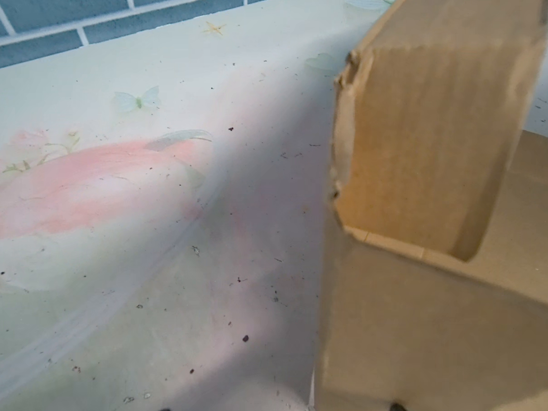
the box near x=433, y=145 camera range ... 60 millimeters.
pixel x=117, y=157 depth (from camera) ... 262 millimeters.
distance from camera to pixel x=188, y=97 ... 313 millimeters.
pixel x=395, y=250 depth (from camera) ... 60 millimeters.
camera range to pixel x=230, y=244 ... 214 millimeters.
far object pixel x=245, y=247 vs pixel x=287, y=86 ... Pixel x=287, y=86.
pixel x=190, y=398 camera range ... 155 millimeters.
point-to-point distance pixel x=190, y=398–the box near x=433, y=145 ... 162 millimeters.
